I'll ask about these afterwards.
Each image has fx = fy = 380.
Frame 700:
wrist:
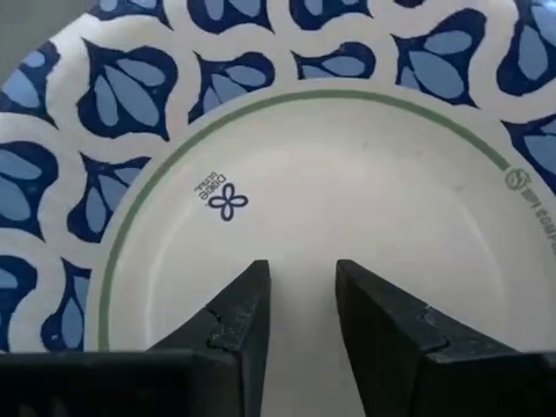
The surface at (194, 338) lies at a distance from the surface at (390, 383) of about 0.038 m.
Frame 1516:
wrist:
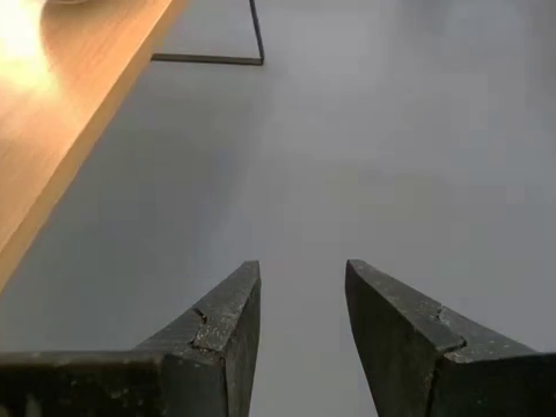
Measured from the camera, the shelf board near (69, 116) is 0.194 m away.
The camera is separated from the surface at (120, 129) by 0.423 m.
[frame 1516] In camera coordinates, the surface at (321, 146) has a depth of 0.365 m.
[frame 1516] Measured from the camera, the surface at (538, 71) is 0.380 m away.
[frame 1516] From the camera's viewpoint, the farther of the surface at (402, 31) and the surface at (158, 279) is the surface at (402, 31).
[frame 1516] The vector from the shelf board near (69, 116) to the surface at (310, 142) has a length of 0.228 m.
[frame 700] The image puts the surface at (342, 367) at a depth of 0.113 m.
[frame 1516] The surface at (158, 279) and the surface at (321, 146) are 0.194 m apart.
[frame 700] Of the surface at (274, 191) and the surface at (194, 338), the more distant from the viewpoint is the surface at (274, 191).
